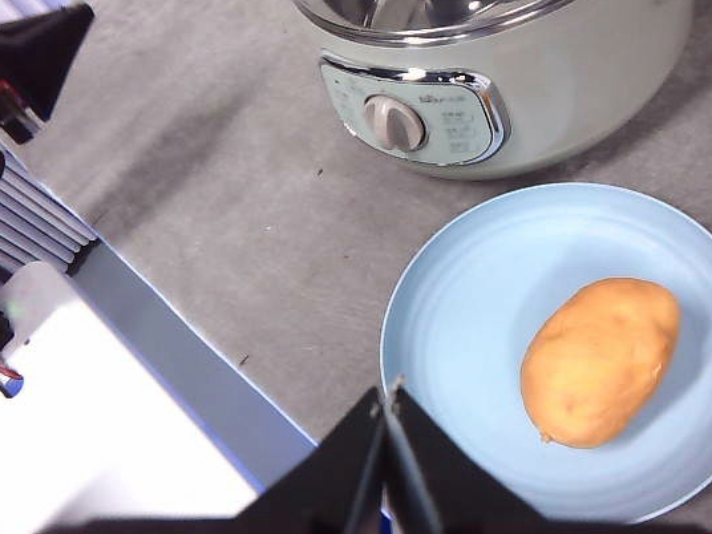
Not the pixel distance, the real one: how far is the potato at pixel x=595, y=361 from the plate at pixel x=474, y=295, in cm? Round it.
Around 11 centimetres
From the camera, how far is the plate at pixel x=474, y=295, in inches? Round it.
Around 15 inches
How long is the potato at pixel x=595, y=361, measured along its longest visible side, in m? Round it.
Around 0.09 metres
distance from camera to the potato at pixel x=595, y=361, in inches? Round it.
Around 11 inches
